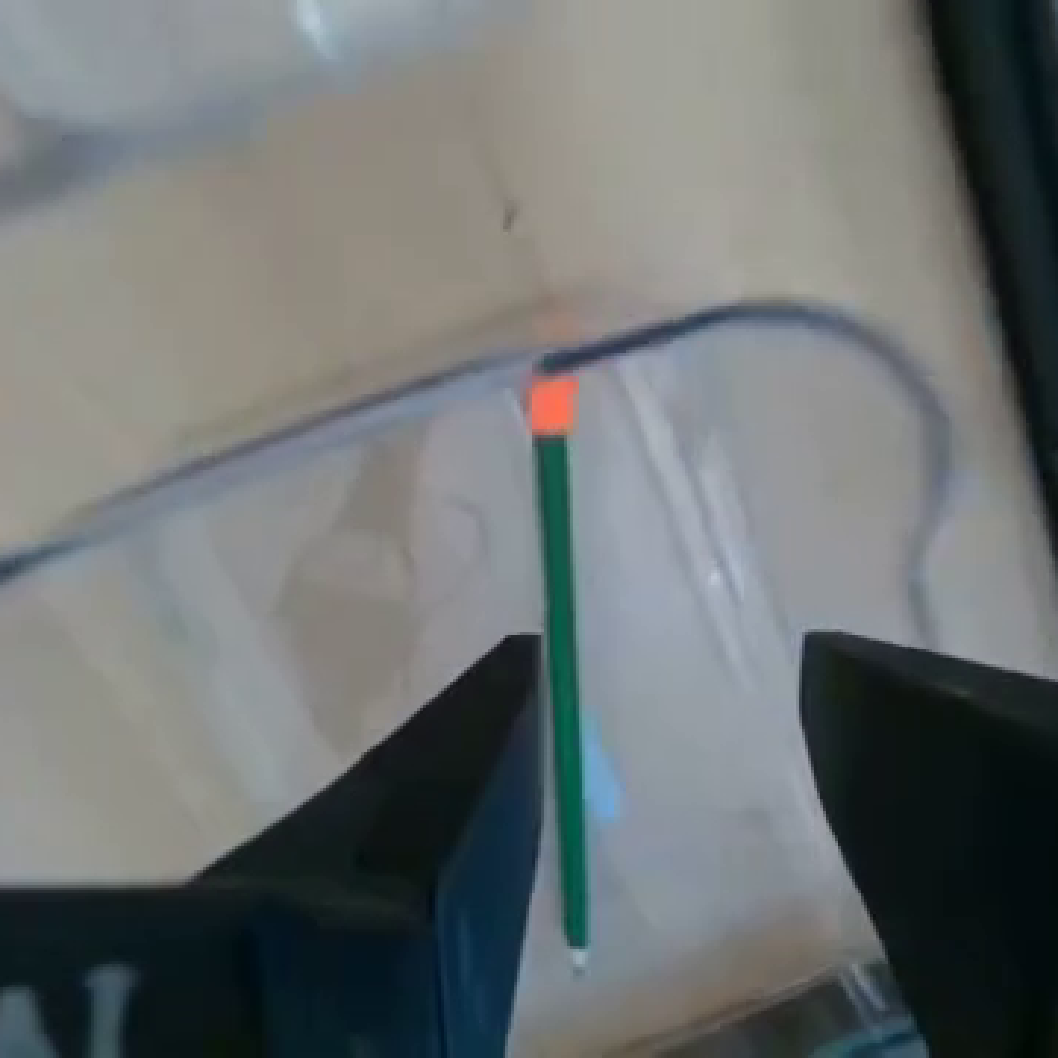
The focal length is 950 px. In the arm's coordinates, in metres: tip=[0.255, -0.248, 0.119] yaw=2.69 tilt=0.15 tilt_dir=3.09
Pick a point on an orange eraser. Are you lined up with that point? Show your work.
Orange eraser: pixel (556, 392)
Where the gripper would land: (546, 439)
Offset right in the picture: about 0.002 m
Offset up in the picture: about 0.012 m
Picture right, in the arm's axes = (cos(yaw), sin(yaw)) = (cos(2.69), sin(2.69)) = (-0.900, 0.436)
Picture up, in the arm's axes = (-sin(yaw), cos(yaw)) = (-0.436, -0.900)
Move = offset right * picture right + offset up * picture up = 0.002 * (-0.900, 0.436) + 0.012 * (-0.436, -0.900) = (-0.007, -0.010) m
Goal = tip + move = (0.255, -0.248) + (-0.007, -0.010) = (0.248, -0.258) m
Length of the move = sqrt((-0.007)^2 + (-0.010)^2) = 0.012 m
Lined up (within 0.02 m)? 0.012 < 0.02, so yes
